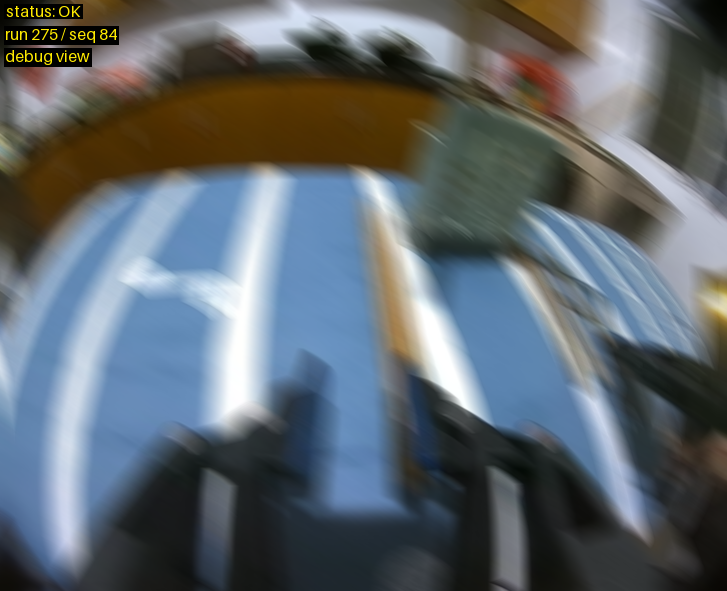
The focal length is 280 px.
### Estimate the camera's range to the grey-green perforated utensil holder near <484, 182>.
Approximately 21 centimetres.

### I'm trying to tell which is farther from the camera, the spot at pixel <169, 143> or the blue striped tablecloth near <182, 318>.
The spot at pixel <169, 143>.

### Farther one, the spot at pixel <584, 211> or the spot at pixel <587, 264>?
The spot at pixel <584, 211>.

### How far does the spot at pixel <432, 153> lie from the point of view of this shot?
Approximately 20 centimetres.

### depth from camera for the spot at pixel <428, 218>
Approximately 23 centimetres.

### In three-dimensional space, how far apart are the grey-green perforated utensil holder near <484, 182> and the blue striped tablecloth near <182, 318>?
Approximately 26 centimetres.

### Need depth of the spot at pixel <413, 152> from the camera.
Approximately 134 centimetres.

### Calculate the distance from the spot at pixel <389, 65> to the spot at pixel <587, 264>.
Approximately 148 centimetres.

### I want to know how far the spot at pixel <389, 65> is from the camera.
Approximately 113 centimetres.

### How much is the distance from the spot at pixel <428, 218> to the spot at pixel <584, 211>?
Approximately 98 centimetres.

